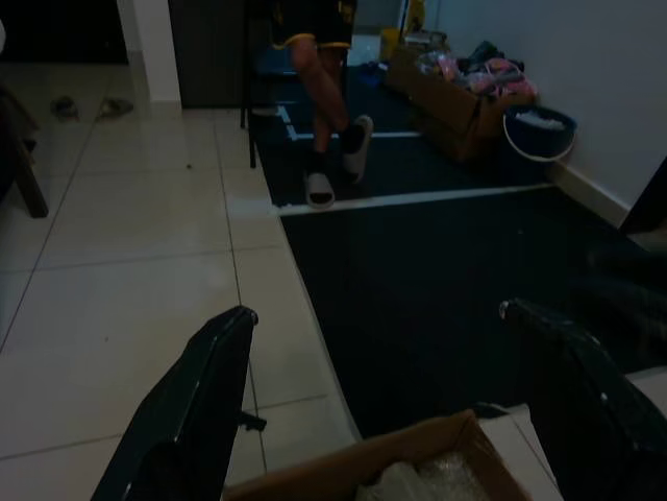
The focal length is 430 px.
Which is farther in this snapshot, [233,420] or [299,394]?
[299,394]

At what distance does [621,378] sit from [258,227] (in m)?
1.27

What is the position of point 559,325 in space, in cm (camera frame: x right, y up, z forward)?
(4.8, -1.6, 9.4)

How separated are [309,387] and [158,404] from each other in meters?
0.88

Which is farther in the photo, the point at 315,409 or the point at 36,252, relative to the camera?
the point at 36,252

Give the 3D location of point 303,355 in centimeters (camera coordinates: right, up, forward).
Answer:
(-8.0, -23.6, 96.8)

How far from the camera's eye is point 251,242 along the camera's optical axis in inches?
49.29

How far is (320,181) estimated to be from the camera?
1457 millimetres

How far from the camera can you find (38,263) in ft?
3.60

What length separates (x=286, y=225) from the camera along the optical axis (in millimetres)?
1329

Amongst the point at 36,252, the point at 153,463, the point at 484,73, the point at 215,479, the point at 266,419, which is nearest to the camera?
the point at 153,463

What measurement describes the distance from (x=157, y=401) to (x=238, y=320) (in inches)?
1.03

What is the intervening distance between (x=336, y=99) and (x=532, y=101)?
94.5 cm

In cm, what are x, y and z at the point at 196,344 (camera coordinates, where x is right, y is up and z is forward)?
(-3.1, -2.0, 9.3)

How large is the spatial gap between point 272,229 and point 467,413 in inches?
31.56

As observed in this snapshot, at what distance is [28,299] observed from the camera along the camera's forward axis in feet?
3.30

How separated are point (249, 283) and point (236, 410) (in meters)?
1.05

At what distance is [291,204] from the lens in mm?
1423

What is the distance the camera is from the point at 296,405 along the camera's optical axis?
0.88 metres

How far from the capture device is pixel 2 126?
107.6 centimetres

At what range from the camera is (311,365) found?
94.8 cm

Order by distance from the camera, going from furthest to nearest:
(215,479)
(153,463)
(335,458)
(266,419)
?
(266,419) > (335,458) > (215,479) > (153,463)
